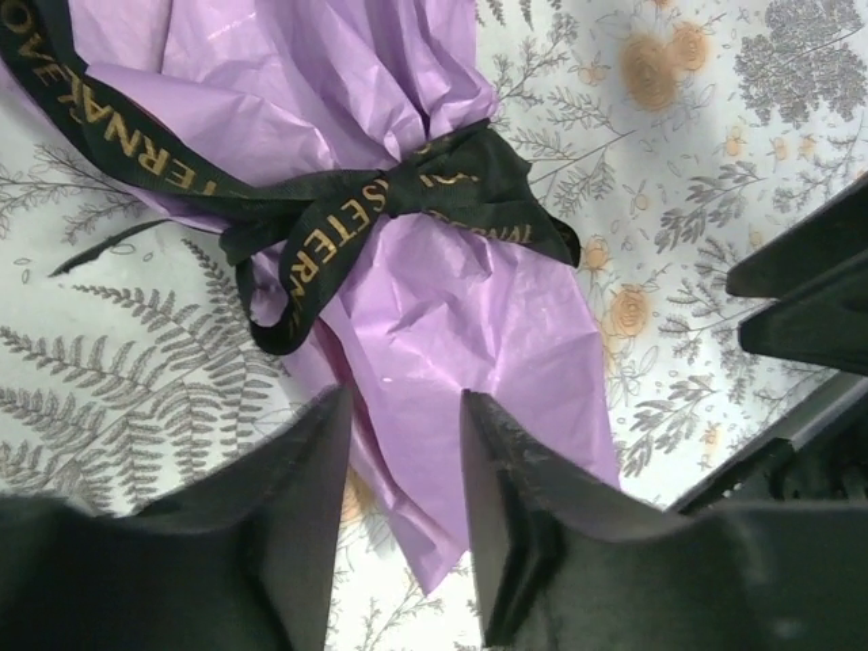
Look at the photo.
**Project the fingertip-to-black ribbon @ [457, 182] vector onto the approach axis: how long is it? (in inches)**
3.8 in

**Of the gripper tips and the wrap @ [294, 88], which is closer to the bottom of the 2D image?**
The gripper tips

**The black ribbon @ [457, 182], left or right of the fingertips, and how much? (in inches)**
Right by 0.7 in

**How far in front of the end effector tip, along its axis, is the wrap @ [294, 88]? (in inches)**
4.9 in

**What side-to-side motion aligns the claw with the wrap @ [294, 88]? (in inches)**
Left by 1.7 in

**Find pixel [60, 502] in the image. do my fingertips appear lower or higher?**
Higher

